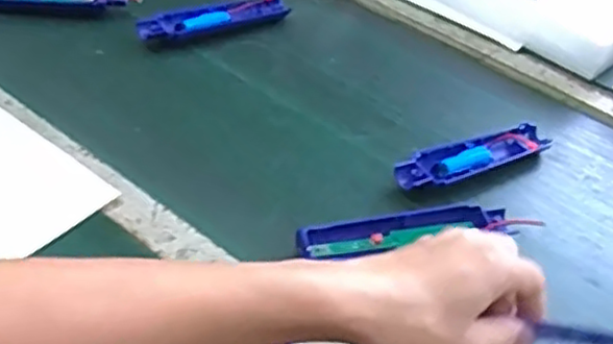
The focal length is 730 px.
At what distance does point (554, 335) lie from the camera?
1.386ft

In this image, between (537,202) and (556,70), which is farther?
(556,70)

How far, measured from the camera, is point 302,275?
0.34 metres

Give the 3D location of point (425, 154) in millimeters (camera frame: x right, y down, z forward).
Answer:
(102, -15, 626)

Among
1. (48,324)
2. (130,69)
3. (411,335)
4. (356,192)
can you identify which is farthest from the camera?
(130,69)

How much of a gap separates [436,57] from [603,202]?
0.823 feet

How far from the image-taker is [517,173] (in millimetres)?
649

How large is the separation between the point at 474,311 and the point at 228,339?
0.431 feet

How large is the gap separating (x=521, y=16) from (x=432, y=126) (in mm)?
255

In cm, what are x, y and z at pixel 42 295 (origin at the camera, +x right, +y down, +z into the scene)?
(-10.0, 4.7, 27.6)

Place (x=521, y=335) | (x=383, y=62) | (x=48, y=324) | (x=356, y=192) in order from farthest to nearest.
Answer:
1. (x=383, y=62)
2. (x=356, y=192)
3. (x=521, y=335)
4. (x=48, y=324)

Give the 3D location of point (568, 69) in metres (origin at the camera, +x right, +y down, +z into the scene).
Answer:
(0.279, -0.110, 0.786)

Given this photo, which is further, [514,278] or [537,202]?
[537,202]

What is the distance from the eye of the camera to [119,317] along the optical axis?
0.29 metres

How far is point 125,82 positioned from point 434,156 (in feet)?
0.94

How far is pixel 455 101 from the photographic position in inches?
29.27

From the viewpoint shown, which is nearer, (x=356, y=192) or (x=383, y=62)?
(x=356, y=192)

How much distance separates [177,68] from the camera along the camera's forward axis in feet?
2.29

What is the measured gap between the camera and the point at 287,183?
0.60 meters

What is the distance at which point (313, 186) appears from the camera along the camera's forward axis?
602 millimetres

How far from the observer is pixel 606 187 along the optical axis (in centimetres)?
65.6

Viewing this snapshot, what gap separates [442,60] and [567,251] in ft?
0.94

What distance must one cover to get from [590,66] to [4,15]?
23.81 inches
